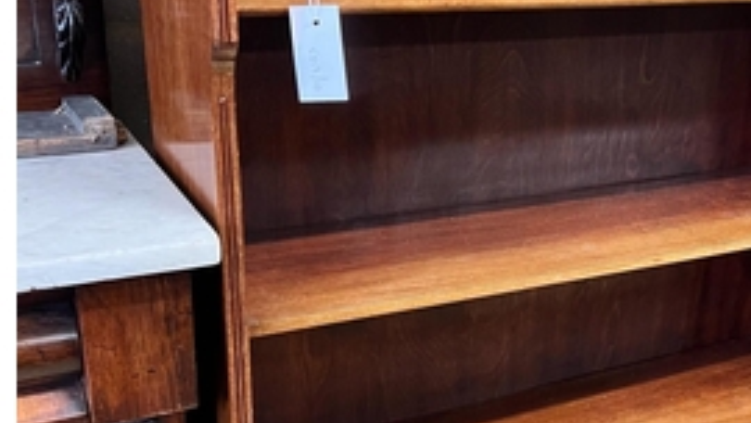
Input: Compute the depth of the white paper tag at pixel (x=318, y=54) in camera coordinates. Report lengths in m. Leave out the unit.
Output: 1.478
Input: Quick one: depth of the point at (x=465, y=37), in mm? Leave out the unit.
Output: 1841
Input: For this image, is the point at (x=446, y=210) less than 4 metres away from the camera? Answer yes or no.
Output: yes
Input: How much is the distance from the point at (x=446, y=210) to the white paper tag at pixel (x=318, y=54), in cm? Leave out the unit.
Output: 45.1
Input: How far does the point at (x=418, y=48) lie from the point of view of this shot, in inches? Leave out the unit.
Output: 71.5
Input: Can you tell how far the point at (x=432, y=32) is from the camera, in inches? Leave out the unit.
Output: 71.5
